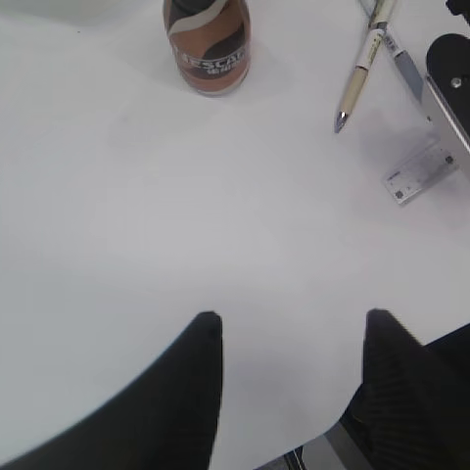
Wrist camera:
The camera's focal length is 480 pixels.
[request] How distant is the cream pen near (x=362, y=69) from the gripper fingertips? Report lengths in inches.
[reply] roughly 12.5 in
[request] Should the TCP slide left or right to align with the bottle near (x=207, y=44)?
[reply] I'm going with left.
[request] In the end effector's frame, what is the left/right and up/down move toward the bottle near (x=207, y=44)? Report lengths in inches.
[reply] Go 2.1 in left and 2.6 in up.
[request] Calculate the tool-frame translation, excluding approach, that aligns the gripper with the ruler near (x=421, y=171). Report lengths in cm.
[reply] Move the gripper 10.9 cm right and 3.4 cm down.
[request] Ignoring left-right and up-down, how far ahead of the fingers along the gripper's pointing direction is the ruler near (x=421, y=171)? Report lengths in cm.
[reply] The ruler near (x=421, y=171): 28.7 cm.
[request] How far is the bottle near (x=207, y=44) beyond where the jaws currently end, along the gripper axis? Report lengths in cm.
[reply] Looks like 23.0 cm.
